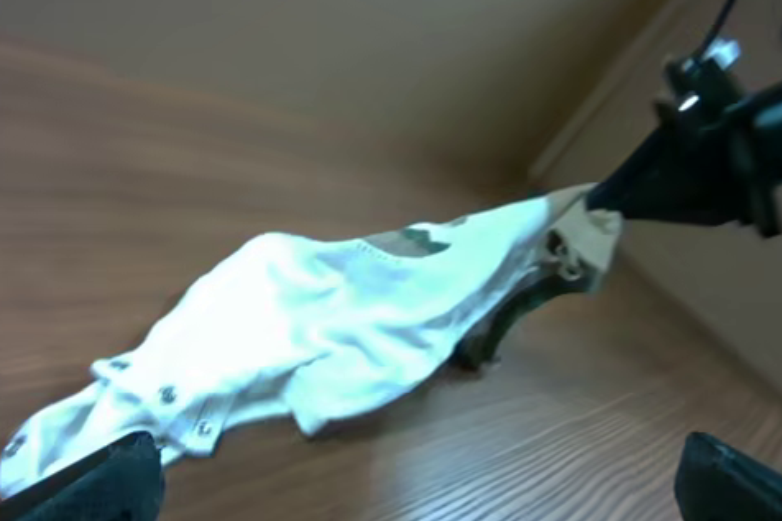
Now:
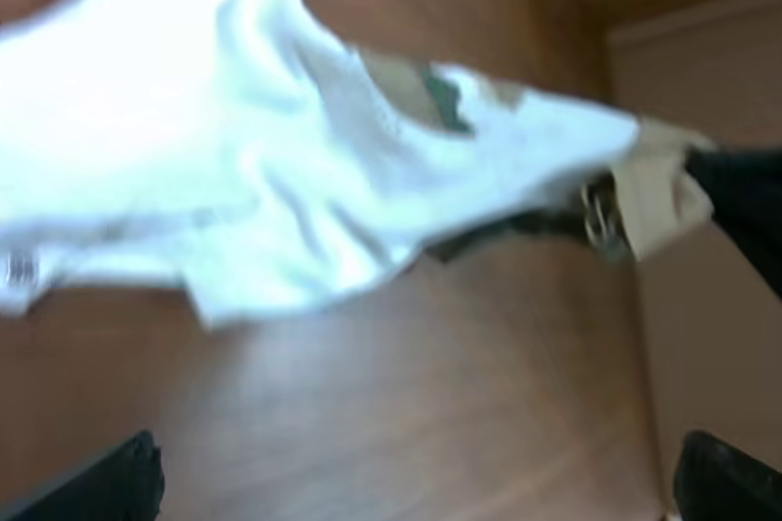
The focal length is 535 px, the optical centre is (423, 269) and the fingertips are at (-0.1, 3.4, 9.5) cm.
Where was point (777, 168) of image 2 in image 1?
[636, 166]
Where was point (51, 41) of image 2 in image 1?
[182, 316]
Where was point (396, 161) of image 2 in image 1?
[407, 282]
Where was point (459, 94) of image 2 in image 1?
[427, 231]
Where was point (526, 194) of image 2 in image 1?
[507, 267]
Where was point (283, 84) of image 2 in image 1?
[316, 284]
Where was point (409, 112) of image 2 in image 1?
[400, 251]
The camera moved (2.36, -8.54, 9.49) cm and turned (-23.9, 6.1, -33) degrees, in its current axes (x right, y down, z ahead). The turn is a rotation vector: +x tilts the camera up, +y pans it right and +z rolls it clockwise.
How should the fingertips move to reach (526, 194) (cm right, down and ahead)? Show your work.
Match in image 1: (507, 267)
Lens distortion: small
Corrected for the turn = (507, 267) rotated by (23.9, -6.1, 33) degrees = (509, 79)
Disparity in y = 79 - 194 = -115 px
Pixels from centre = 79 - 269 = -190 px
Depth = (focal length * move down - pixels from centre * move ahead) / disparity = (535 * (-8.54) - (-190) * 9.49) / (-115) = (-4568.9 - (-1803.1)) / (-115) = -2765.8 / (-115) = 24.1 cm
Right of the camera = (x - centre x) * depth / focal length = (526 - 423) * 24.1 / 535 = 4.6 cm
Down from the camera = (y - centre y) * depth / focal length = (194 - 269) * 24.1 / 535 = -3.4 cm
From the fingertips = (right, down, depth) - fingertips = (4.6, -3.4, 24.1) - (-0.1, 3.4, 9.5) = (4.7, -6.8, 14.6) cm
If I closed now, would that point be between the fingertips? no
